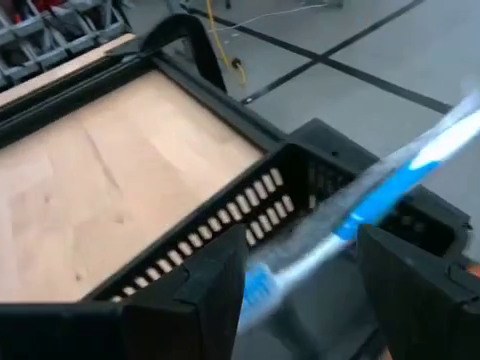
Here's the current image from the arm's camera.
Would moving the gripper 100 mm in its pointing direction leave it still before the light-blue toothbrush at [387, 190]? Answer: no
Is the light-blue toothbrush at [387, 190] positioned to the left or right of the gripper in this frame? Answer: right
